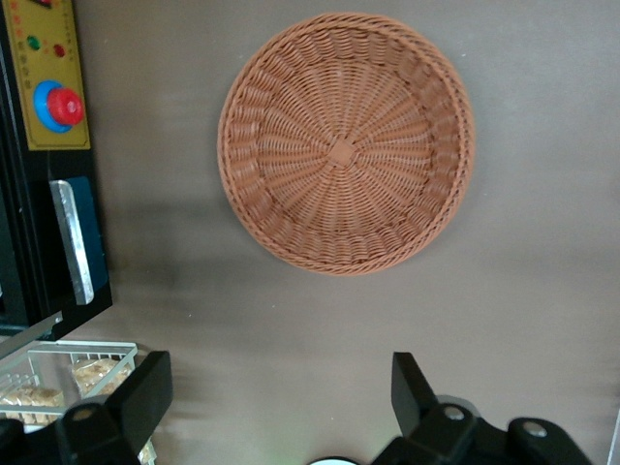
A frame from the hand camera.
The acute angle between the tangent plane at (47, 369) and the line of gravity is 89 degrees.
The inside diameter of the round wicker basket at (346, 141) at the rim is 273 millimeters.
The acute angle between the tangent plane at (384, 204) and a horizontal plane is 3 degrees.
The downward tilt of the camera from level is 72 degrees.
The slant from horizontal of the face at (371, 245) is 59 degrees.
